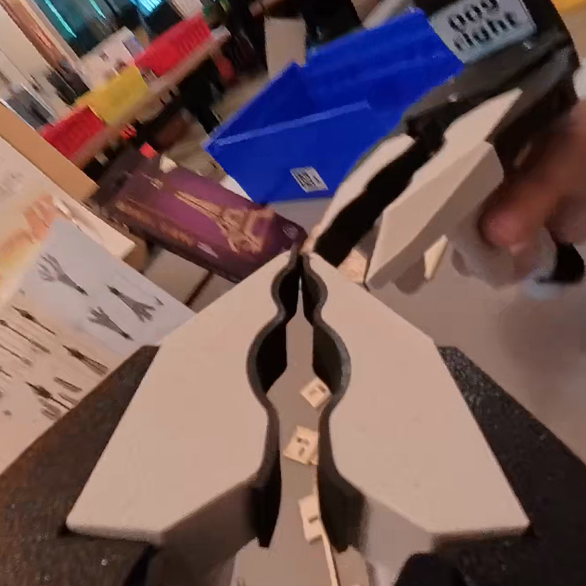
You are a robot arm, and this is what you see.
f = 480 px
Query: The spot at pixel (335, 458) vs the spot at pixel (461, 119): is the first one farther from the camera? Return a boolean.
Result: False
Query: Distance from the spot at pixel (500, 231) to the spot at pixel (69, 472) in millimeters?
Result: 165 millimeters
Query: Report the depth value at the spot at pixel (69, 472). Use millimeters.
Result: 71 millimeters
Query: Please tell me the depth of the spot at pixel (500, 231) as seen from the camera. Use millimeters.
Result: 182 millimeters
